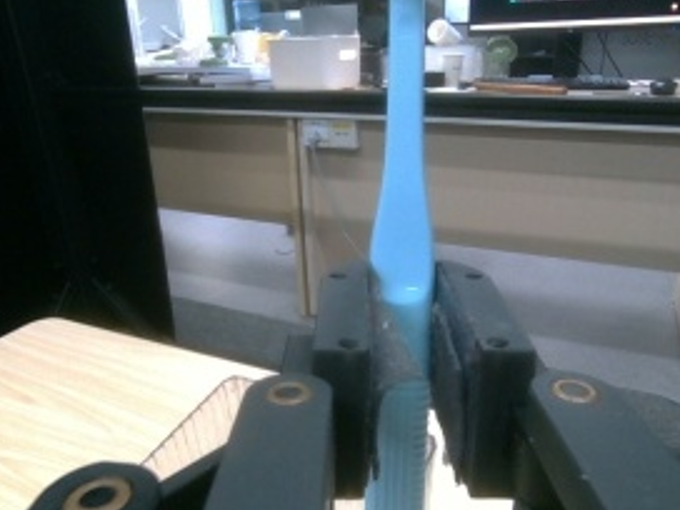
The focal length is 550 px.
Depth reading at the blue handle at pixel [403, 258]? A rough figure will do. Answer in a sentence. Answer: The depth of the blue handle at pixel [403, 258] is 0.1 meters.
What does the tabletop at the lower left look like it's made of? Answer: Light wood or wood-look laminate
How far from the camera would you say the surface at [108, 321] is? A rough figure will do. Answer in a sentence. Answer: The surface at [108, 321] sits 1.5 meters from the camera.
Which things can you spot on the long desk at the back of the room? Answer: There is a pale box, a white cup, a keyboard, a mouse, part of a monitor and some assorted clutter.
From the camera, how far is the surface at [176, 6]? A rough figure will do. Answer in a sentence. Answer: In this image, the depth of the surface at [176, 6] is roughly 3.4 meters.
Who's closer to the camera, the surface at [286, 56] or the surface at [311, 203]? Answer in a sentence. Answer: In the comparison between the surface at [286, 56] and the surface at [311, 203], the closer to the camera is the surface at [286, 56].
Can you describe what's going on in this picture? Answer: A dark gripper is holding an upright blue object with a long smooth handle and a ribbed lower part. Below it is a light wood-look table with a wire rack or basket on it. Behind, a cluttered desk with a monitor runs across the room, with a power outlet mounted beneath its top.
